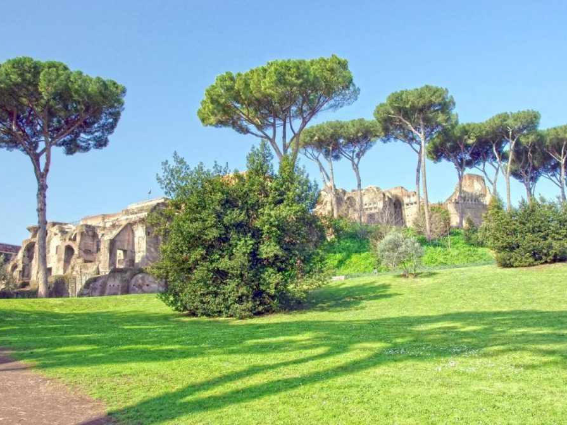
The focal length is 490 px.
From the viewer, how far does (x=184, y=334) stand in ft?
34.4

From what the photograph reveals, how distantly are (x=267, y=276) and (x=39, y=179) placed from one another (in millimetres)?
15268

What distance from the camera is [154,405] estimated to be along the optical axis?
17.2 feet

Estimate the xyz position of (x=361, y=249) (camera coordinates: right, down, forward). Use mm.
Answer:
(4681, 2236, 29388)

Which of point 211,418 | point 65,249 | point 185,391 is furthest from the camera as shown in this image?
point 65,249

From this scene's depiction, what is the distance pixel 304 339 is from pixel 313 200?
7.90m

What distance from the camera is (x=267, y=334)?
994cm

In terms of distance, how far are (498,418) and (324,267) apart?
11.5 meters

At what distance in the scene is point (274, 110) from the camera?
2464 centimetres

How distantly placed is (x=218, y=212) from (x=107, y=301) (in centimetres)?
810

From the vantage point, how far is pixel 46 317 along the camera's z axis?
15.2 m

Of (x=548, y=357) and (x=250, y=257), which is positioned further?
(x=250, y=257)

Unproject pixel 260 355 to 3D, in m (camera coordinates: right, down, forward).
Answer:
(-0.36, 2.22, 7.54)

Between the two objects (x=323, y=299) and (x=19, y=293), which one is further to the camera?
(x=19, y=293)

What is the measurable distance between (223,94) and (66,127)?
27.6 feet

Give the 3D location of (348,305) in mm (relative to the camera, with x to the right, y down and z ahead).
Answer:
(1993, 2849, 14949)

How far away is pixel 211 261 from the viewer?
1465 centimetres

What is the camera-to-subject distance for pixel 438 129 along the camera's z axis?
33.5 meters

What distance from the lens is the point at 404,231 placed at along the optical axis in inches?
1307

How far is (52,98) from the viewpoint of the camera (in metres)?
23.8

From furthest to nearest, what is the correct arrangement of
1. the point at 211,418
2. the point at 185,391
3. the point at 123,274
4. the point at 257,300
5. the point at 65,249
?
the point at 65,249
the point at 123,274
the point at 257,300
the point at 185,391
the point at 211,418

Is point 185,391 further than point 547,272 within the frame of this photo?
No

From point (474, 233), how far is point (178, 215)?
22.1 m
